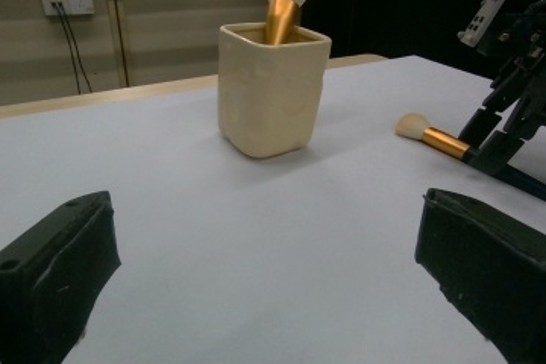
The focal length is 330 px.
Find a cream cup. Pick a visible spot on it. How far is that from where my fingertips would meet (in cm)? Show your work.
Where the fingertips would meet: at (261, 204), depth ~ 11.4 cm
Cream cup: at (273, 87), depth ~ 27.3 cm
Ahead = object depth - fingertip depth = 27.3 - 11.4 = 15.9 cm
Right of the fingertips ~ 2.3 cm
Down from the fingertips ~ -8.6 cm
Total distance = sqrt(ahead**2 + right**2 + down**2) = sqrt(15.9**2 + 2.3**2 + (-8.6)**2) = 18.2 cm
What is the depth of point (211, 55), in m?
1.65
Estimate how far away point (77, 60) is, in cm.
131.1
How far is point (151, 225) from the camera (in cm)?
24.5
